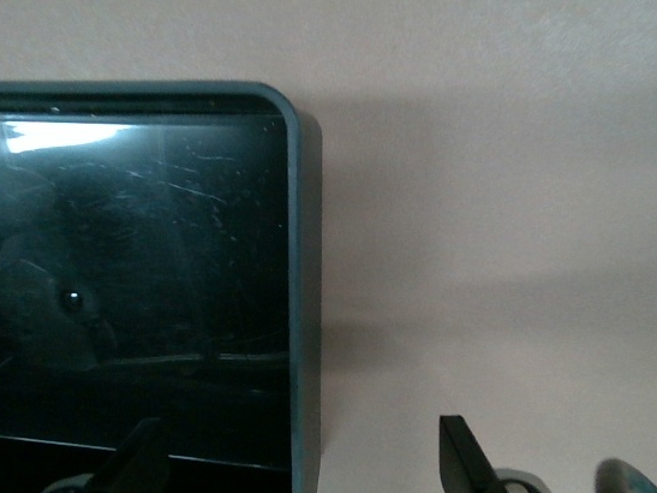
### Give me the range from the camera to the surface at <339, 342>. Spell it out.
twenty-eight centimetres

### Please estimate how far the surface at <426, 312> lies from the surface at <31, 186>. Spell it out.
twenty-four centimetres

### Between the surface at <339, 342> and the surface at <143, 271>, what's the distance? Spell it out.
twelve centimetres

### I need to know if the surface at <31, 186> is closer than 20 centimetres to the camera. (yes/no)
no

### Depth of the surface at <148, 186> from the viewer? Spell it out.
twenty-six centimetres

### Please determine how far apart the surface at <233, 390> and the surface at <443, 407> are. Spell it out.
thirteen centimetres

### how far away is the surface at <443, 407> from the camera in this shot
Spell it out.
twenty-eight centimetres

